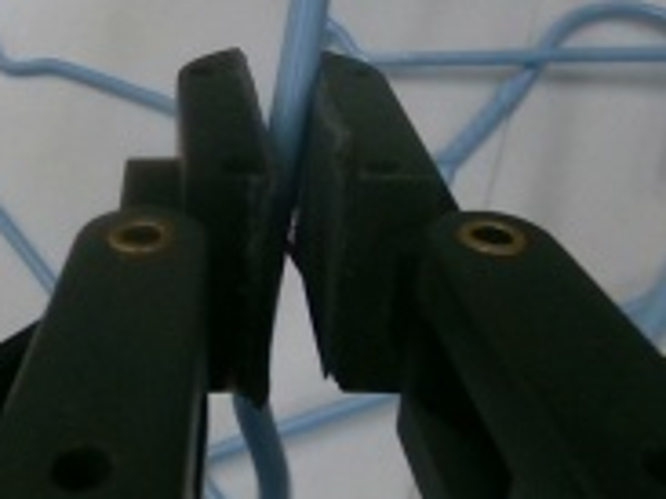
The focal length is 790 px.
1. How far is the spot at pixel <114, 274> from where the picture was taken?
About 7.2 cm from the camera.
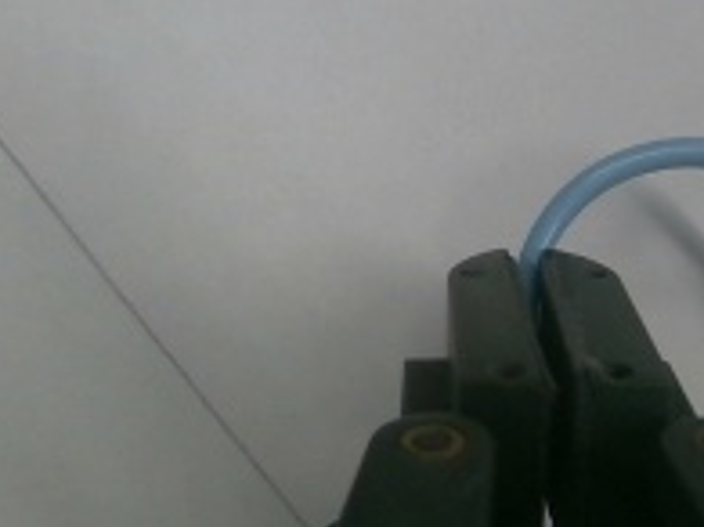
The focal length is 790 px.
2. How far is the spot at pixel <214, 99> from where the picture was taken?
About 13.5 cm from the camera.
